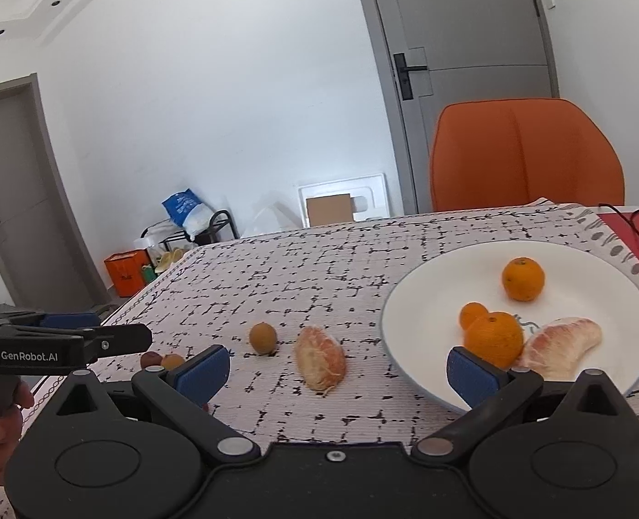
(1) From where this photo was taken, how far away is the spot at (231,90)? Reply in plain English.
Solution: Roughly 1.67 metres from the viewpoint.
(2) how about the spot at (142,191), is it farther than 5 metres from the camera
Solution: nope
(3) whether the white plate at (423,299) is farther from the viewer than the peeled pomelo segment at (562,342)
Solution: yep
